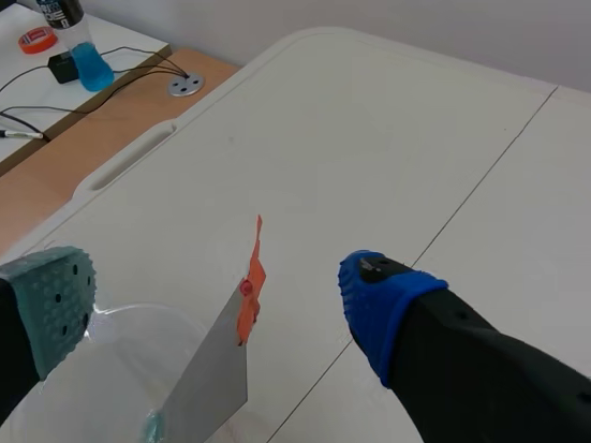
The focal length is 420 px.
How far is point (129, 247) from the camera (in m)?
0.345
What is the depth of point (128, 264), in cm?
33.6
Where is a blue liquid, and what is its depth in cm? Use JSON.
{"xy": [95, 75], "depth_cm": 85.4}
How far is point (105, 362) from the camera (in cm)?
28.3
